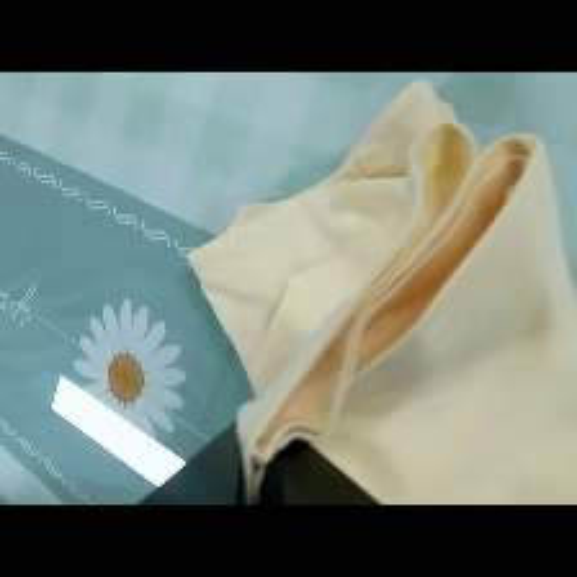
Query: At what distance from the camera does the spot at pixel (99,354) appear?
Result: 20.2 inches
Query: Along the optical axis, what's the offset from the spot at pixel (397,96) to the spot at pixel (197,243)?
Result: 3.9 inches
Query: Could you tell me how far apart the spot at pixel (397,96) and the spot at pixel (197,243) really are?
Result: 7.0 inches
